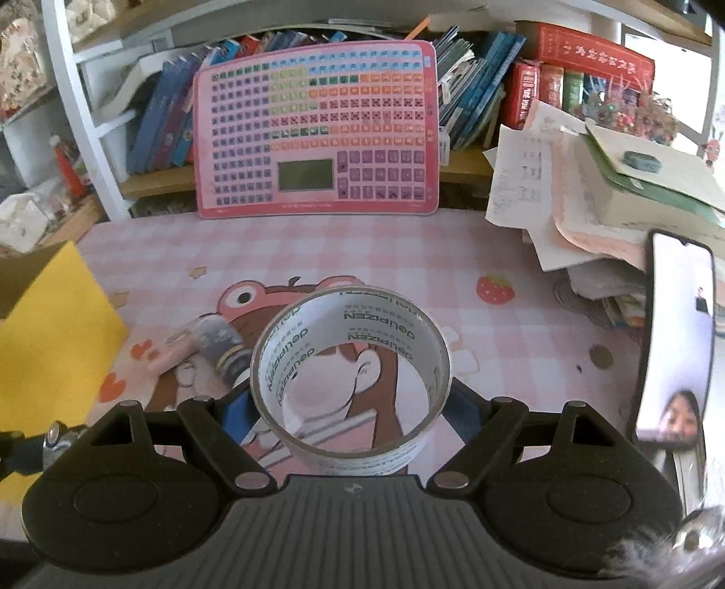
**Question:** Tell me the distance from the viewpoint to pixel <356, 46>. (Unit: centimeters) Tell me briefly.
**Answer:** The depth of pixel <356, 46> is 31.4 cm.

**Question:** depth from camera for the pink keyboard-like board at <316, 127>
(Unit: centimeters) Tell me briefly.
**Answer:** The camera is separated from the pink keyboard-like board at <316, 127> by 36.0 cm.

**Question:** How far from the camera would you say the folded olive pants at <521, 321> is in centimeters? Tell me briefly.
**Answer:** The camera can't see the folded olive pants from here.

